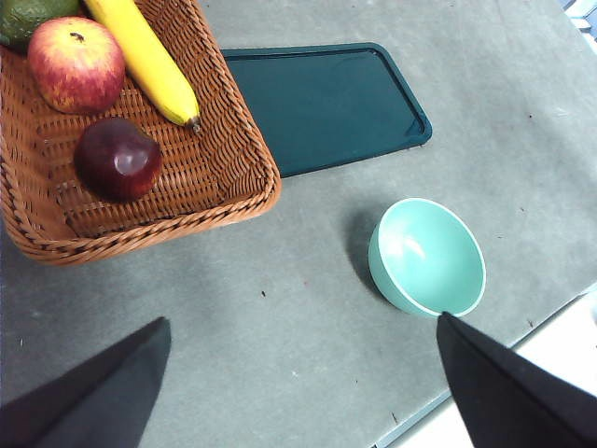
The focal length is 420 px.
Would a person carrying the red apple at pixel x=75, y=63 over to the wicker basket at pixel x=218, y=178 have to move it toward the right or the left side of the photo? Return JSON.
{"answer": "right"}
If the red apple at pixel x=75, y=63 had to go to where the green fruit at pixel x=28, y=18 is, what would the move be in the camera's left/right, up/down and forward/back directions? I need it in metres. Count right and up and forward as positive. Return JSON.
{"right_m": -0.050, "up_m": 0.045, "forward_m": 0.021}
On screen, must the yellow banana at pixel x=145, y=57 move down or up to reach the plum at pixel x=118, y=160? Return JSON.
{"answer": "down"}
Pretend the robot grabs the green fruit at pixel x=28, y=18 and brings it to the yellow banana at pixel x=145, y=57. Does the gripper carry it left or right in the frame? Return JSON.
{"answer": "right"}
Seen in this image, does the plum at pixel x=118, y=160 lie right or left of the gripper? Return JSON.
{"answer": "left"}
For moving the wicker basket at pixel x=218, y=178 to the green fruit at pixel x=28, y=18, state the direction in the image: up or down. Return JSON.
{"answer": "up"}
